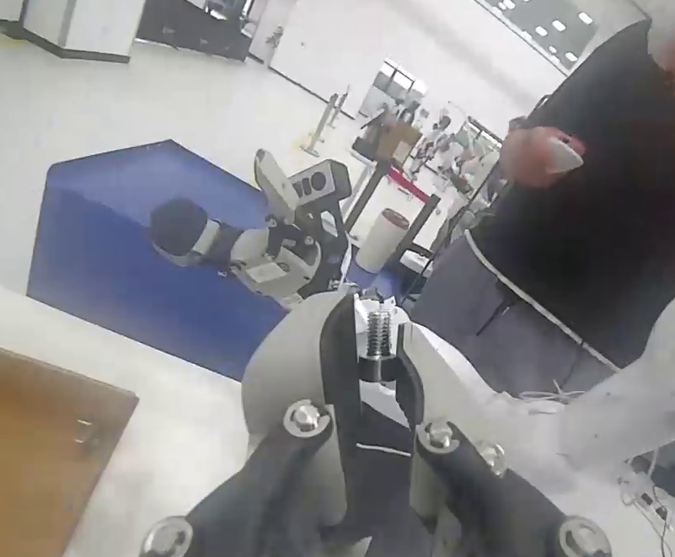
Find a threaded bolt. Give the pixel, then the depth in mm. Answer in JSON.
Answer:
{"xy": [377, 332], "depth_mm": 138}

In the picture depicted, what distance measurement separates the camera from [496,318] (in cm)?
72.7

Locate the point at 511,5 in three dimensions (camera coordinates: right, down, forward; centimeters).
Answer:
(237.1, -374.3, 569.4)

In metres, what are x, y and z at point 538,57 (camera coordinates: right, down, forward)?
(2.849, -3.151, 5.832)

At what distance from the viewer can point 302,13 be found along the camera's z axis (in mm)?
6061

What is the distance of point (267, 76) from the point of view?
242.17 inches

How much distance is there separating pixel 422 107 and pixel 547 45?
192.5 centimetres

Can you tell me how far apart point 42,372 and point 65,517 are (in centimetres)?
16.0

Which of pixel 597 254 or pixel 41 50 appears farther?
pixel 41 50

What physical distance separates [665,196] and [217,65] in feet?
21.675

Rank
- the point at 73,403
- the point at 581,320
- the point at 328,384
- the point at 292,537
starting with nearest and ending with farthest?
the point at 292,537, the point at 328,384, the point at 73,403, the point at 581,320

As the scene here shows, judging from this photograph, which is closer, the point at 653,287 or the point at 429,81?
the point at 653,287

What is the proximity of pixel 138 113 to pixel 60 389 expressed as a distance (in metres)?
3.924

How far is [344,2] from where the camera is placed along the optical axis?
233.32 inches

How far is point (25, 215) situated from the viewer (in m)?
2.035

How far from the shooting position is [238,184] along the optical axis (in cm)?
104.8

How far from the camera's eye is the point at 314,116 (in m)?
6.190

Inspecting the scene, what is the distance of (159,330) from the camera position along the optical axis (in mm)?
712
